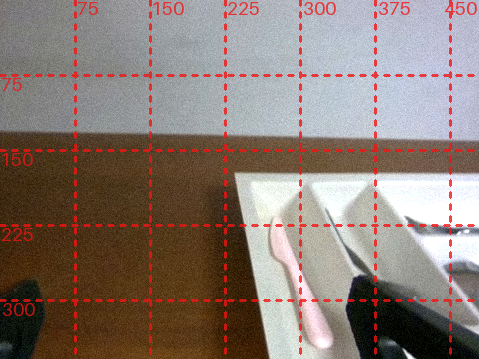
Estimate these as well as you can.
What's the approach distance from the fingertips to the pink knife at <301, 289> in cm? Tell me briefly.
Approx. 17.8 cm.
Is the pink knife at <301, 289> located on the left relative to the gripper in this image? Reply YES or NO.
NO
